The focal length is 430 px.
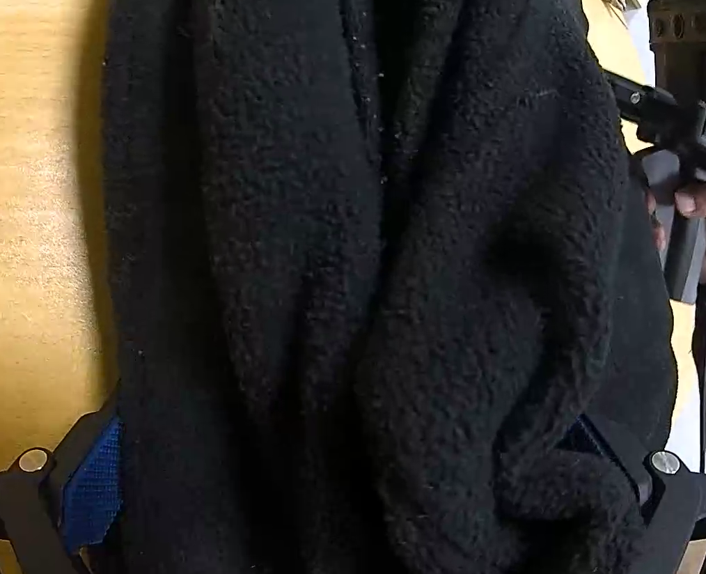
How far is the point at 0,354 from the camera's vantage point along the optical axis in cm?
11.0

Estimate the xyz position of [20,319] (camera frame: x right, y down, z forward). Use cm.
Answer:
(-11.4, 1.4, 11.6)

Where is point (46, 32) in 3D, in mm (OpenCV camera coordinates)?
(-123, -97, 115)

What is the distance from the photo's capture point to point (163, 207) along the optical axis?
95 mm

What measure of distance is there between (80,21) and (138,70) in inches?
3.16

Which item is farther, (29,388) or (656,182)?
(656,182)

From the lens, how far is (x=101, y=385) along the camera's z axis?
132mm

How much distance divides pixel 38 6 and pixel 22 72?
3.3 centimetres

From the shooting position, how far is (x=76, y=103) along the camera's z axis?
0.416 ft

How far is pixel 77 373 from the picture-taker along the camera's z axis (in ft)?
0.416

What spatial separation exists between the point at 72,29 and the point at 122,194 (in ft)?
0.328

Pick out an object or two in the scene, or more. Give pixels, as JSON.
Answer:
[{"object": "black fleece garment", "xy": [372, 204]}]

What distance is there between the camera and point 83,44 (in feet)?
0.413

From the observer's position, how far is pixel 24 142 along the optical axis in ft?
0.380

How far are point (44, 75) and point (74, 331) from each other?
97mm

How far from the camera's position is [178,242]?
9.6cm
